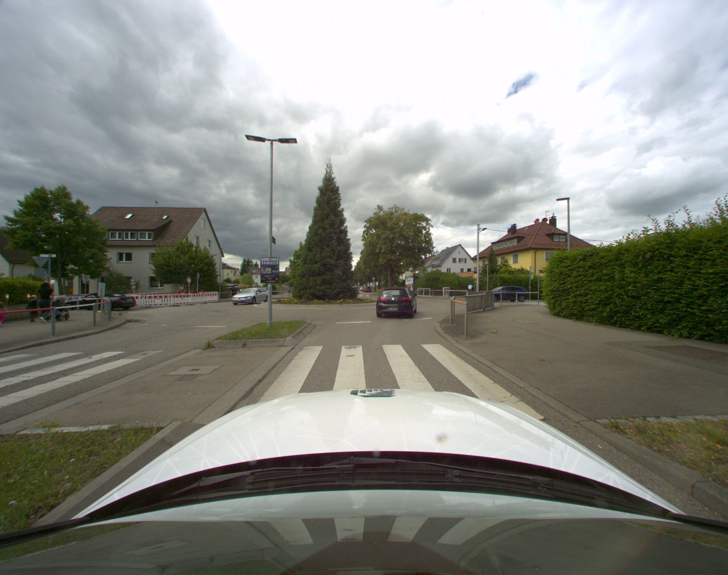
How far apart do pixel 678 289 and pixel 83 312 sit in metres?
26.8

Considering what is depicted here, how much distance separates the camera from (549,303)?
1187 cm

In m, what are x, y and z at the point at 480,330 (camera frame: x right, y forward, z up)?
(3.41, 8.34, -1.34)

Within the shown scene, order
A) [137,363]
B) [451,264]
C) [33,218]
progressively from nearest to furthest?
[137,363] → [33,218] → [451,264]

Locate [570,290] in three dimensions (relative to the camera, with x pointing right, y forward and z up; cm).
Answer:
(759, 1028, -17)

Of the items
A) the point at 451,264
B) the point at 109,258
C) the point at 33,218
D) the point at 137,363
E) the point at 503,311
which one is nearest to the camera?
the point at 137,363

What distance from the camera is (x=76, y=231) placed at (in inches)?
1056

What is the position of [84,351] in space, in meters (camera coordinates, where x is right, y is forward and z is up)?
(-7.22, 6.91, -1.63)

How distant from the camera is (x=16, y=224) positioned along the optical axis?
81.6 ft

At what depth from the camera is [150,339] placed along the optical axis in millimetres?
8593

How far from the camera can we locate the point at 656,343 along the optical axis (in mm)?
6121

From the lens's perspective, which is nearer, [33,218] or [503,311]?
[503,311]

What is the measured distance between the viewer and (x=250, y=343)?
7156 mm

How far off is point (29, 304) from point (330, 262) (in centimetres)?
1624

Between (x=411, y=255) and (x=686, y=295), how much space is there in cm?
3889

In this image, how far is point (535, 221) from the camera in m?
44.4

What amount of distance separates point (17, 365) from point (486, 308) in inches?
675

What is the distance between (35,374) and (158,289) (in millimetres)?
34950

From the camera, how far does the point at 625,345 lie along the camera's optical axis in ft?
19.8

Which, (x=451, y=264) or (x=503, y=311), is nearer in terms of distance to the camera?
(x=503, y=311)

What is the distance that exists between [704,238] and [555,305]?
214 inches

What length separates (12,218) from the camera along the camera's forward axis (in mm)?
24826

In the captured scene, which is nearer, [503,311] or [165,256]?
[503,311]
